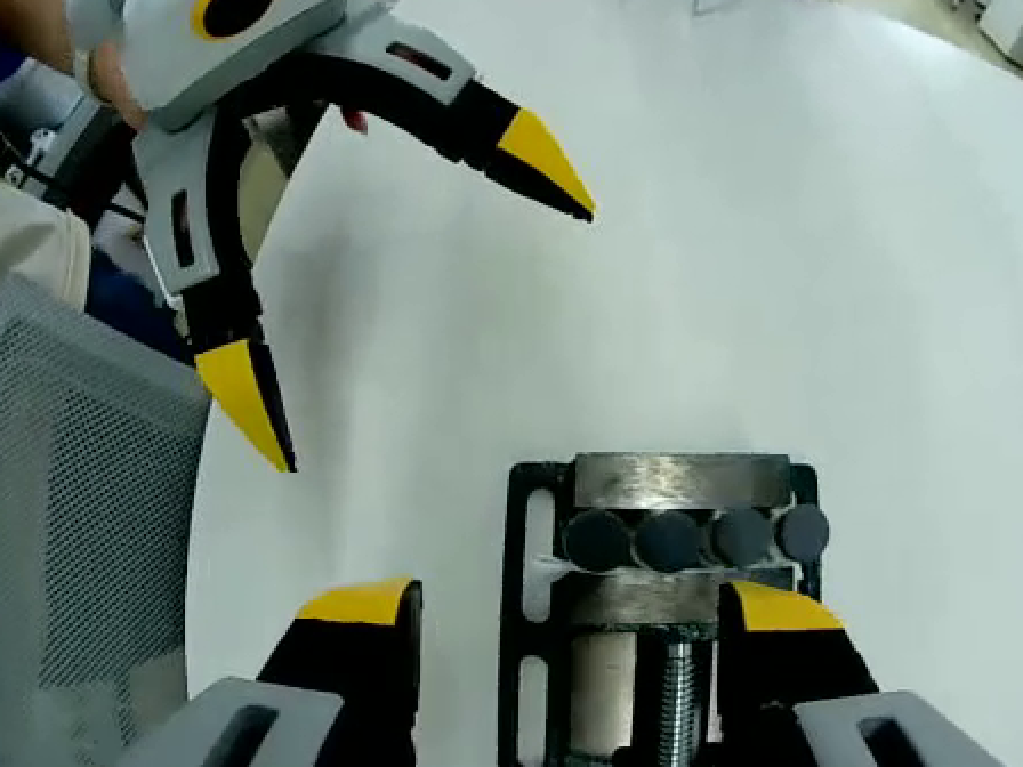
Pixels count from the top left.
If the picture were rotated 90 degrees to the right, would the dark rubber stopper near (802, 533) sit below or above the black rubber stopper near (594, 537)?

Below.

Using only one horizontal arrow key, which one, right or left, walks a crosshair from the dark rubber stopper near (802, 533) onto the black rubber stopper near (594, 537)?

Left.

